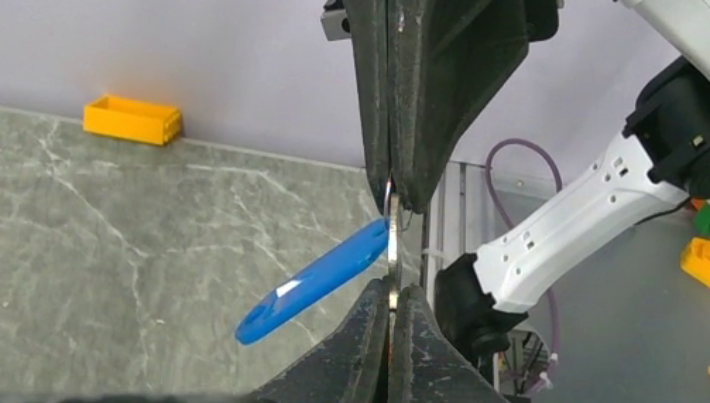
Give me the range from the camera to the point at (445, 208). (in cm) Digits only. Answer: 82.1
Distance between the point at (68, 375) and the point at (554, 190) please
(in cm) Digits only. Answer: 64.8
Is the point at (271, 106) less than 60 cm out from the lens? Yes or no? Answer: no
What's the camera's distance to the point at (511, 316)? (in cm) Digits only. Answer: 56.3
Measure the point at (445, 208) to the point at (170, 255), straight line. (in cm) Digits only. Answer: 35.1
